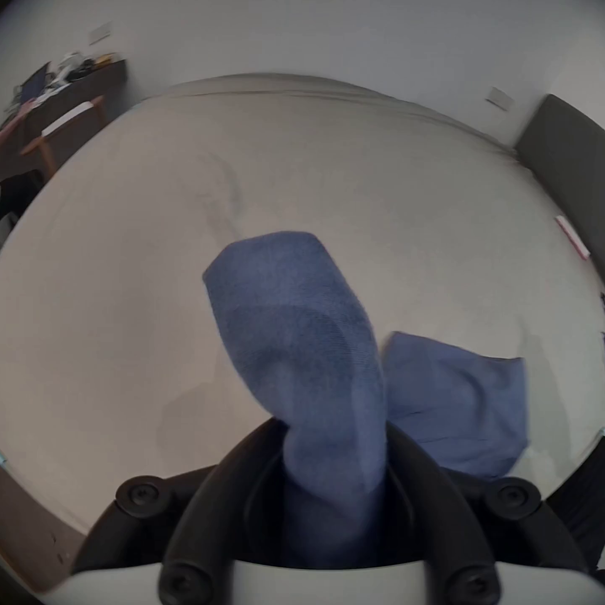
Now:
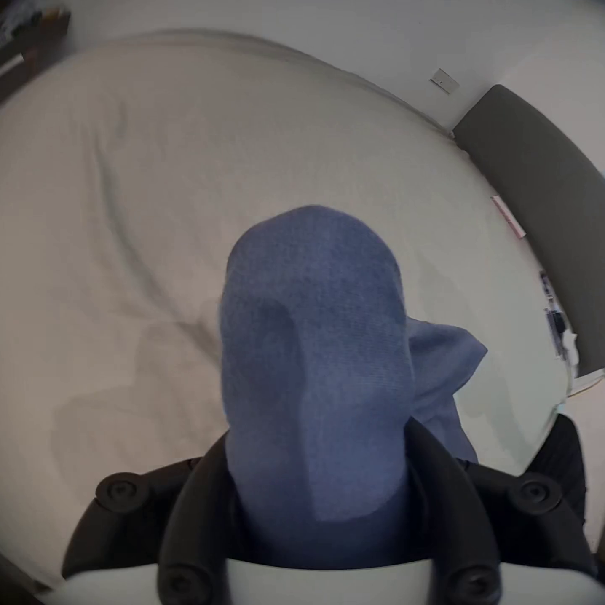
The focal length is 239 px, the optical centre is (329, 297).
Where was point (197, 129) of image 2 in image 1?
[304, 193]
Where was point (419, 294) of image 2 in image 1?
[486, 331]
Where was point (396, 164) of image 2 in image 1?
[467, 207]
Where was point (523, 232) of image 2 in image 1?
[587, 252]
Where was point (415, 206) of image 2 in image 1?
[485, 249]
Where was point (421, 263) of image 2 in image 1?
[489, 304]
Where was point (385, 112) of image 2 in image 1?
[450, 144]
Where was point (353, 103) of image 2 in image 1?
[421, 141]
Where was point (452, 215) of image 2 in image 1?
[517, 250]
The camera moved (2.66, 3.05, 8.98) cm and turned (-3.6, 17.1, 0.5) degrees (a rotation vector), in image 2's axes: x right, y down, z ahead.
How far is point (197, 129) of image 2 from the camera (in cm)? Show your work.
In image 1: (304, 193)
Lens distortion: too large to triangulate
Estimated depth ~ 22.5 cm
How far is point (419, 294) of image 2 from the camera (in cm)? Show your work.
In image 1: (486, 331)
Lens distortion: too large to triangulate
Estimated depth ~ 26.6 cm
